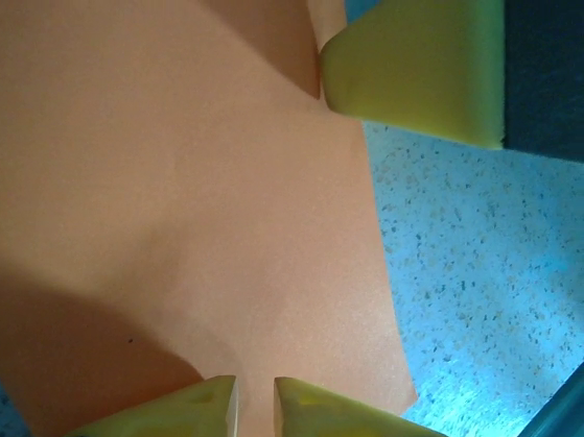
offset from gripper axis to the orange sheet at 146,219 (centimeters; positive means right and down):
(-2.4, -3.8)
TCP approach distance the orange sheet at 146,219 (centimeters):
1.6
